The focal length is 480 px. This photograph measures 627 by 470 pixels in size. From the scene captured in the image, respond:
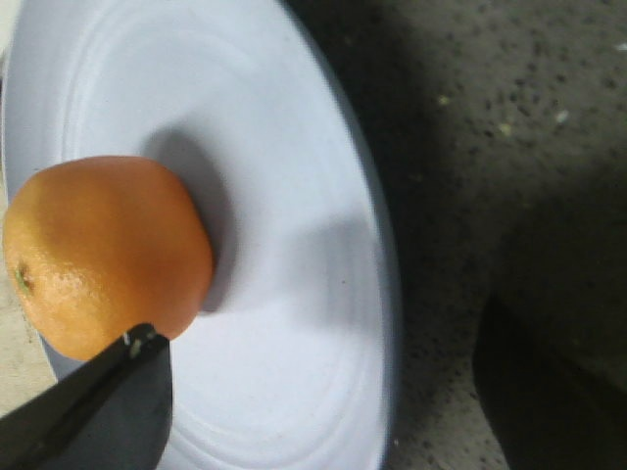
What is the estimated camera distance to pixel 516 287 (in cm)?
11.7

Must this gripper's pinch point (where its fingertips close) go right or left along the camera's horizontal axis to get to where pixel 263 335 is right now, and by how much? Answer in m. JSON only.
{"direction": "left", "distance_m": 0.020}

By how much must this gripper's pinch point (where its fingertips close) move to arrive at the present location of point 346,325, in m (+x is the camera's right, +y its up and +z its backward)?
(0.008, 0.001, -0.028)

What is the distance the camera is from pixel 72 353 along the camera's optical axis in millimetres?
160

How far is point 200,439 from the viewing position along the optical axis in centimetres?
20.6

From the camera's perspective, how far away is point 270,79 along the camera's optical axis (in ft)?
0.480

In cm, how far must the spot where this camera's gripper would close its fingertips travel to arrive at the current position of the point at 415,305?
3.4

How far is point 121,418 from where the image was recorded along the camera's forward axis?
0.304 ft

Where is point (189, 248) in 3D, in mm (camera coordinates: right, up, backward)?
(-41, -8, -164)

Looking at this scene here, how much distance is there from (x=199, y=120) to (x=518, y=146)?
113mm

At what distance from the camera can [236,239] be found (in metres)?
0.178

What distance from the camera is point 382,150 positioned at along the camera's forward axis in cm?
13.4

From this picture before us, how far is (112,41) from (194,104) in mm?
52

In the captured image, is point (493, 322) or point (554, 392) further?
point (493, 322)

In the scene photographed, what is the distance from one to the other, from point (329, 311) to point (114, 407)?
0.074m

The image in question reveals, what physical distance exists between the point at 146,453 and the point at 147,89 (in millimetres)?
140

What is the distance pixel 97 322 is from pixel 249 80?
0.090m

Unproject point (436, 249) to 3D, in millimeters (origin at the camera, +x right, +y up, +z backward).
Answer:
(33, -7, -128)

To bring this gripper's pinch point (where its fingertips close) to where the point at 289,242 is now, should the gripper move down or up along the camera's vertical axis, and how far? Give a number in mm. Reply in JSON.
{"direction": "up", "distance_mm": 26}

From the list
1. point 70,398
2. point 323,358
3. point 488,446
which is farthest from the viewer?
point 323,358

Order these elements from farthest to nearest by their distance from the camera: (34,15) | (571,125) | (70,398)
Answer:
(34,15) → (571,125) → (70,398)

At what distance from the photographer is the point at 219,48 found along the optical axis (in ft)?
0.524

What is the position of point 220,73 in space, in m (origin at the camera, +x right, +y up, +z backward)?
(-0.030, 0.051, -0.164)

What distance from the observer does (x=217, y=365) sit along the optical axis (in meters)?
0.196

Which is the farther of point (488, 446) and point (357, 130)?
point (488, 446)

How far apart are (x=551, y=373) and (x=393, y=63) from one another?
0.274 ft

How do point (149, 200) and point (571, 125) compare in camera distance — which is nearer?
point (571, 125)
